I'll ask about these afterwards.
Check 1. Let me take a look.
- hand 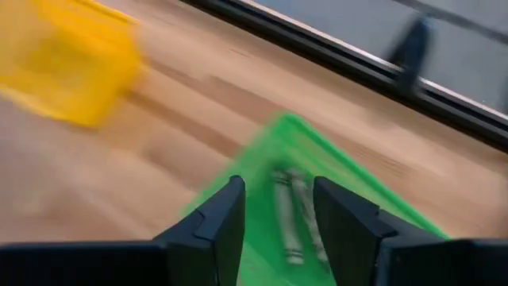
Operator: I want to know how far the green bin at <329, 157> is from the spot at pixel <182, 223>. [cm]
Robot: 15 centimeters
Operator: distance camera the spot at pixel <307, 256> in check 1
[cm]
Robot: 21 centimeters
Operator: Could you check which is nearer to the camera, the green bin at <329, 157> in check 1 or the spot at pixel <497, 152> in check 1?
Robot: the green bin at <329, 157> in check 1
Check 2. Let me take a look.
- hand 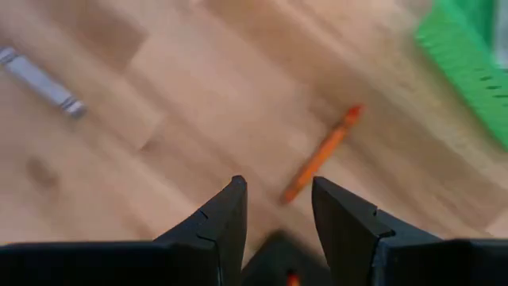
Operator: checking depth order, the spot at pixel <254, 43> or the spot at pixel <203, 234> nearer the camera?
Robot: the spot at pixel <203, 234>
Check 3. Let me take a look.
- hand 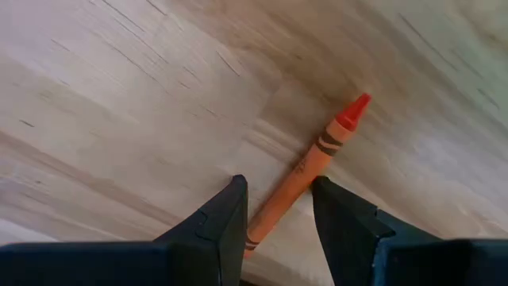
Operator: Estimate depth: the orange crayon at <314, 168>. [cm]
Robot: 10 centimeters
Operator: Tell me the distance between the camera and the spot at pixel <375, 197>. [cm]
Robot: 11 centimeters
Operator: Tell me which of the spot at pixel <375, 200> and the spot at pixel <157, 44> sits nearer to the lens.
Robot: the spot at pixel <157, 44>
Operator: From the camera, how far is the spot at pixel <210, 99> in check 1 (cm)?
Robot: 27 centimeters
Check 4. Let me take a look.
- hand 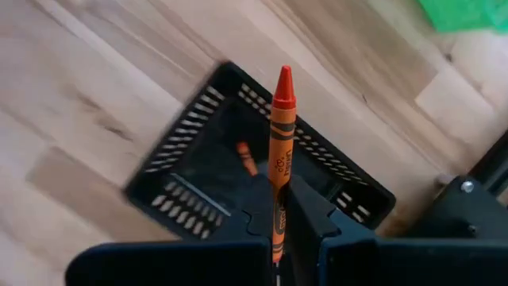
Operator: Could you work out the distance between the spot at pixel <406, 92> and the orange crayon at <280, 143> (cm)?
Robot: 19 centimeters
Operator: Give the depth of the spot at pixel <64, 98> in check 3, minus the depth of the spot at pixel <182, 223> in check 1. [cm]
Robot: 3 centimeters
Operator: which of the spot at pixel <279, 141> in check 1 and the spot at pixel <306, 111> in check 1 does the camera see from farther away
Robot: the spot at pixel <306, 111> in check 1
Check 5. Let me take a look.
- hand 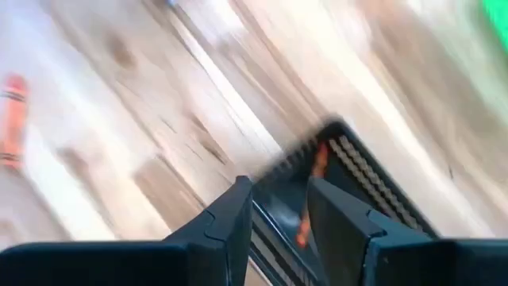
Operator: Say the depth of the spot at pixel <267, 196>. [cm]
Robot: 24 centimeters
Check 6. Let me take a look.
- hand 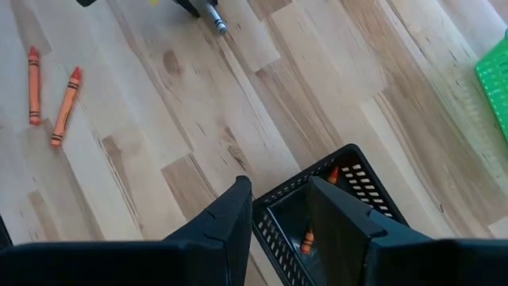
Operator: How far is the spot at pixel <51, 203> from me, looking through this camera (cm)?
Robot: 28 centimeters
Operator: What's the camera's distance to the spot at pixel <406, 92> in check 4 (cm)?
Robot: 23 centimeters
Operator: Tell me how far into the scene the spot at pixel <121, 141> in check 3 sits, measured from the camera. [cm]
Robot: 10 centimeters
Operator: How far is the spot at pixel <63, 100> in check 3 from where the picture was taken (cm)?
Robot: 9 centimeters
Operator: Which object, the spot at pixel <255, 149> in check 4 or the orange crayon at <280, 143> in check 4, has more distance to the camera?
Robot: the spot at pixel <255, 149> in check 4
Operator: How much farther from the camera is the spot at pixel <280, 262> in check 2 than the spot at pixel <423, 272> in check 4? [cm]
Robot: 18 centimeters
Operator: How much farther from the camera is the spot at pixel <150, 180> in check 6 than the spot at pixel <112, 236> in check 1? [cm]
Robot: 6 centimeters
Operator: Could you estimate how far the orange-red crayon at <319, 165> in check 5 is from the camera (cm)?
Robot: 23 centimeters
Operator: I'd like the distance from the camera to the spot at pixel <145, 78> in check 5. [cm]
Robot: 25 centimeters
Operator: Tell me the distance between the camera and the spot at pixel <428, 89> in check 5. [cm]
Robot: 22 centimeters
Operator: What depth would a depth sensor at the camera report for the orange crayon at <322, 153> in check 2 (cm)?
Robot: 20 centimeters
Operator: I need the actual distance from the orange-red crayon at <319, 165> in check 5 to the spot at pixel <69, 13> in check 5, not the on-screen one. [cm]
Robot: 29 centimeters
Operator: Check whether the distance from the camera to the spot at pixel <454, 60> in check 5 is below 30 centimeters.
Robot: yes
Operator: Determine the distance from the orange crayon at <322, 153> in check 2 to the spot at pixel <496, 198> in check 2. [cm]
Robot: 14 centimeters
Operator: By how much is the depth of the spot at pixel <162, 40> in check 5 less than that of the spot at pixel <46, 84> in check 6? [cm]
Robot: 5 centimeters
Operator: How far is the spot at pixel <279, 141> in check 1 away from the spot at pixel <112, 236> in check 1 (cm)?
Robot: 17 centimeters
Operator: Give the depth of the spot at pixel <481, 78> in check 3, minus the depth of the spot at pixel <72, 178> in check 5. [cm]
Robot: -17 centimeters
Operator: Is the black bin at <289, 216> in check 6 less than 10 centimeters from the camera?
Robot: no
